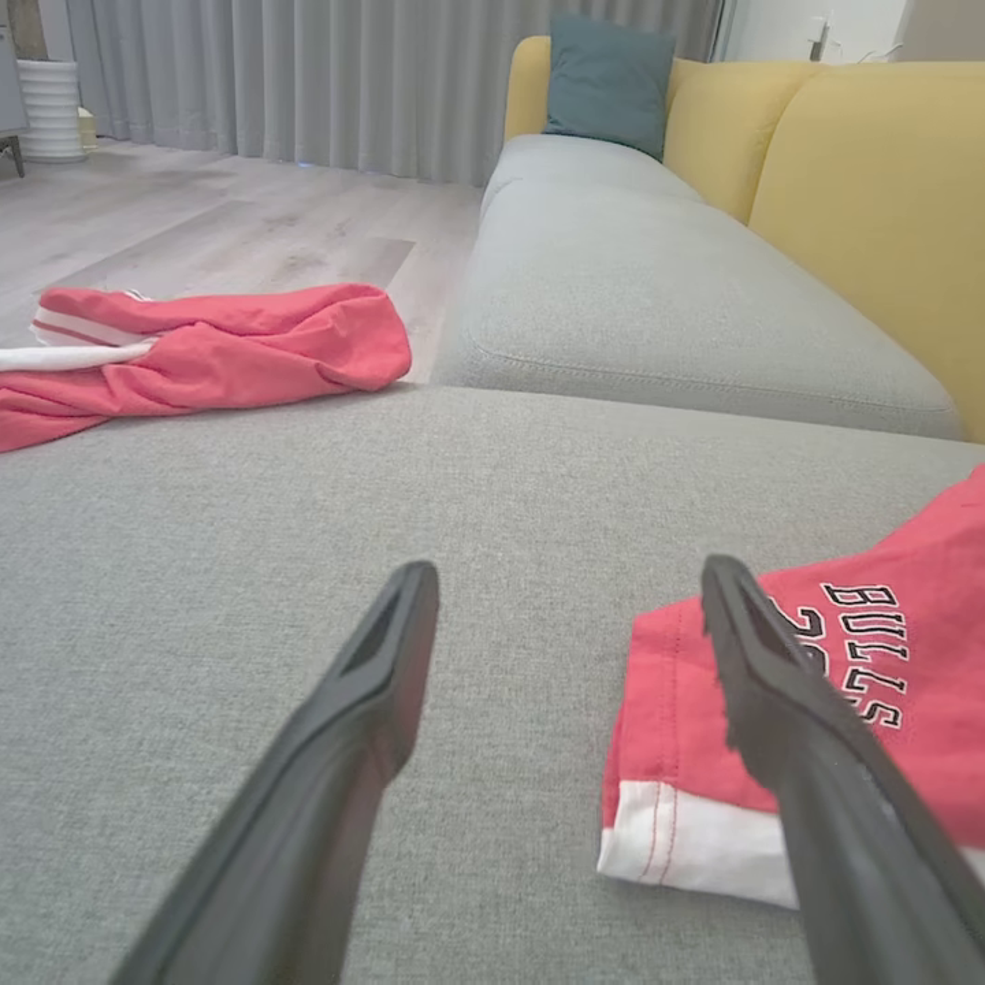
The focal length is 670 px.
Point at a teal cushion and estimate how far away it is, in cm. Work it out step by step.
Pixel: (612, 59)
Endpoints: (550, 79), (666, 93)
Size in the image = sqrt((666 - 550)^2 + (93 - 79)^2) = 117 px
Real size ≈ 43.1 cm
Depth = focal length * real size / size in the image = 670 * 43.1 / 117 = 246.8 cm
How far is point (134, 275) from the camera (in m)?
1.648
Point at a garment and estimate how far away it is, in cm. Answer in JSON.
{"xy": [144, 357], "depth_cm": 38.6}
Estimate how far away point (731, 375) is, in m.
0.651
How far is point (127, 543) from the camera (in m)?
0.281
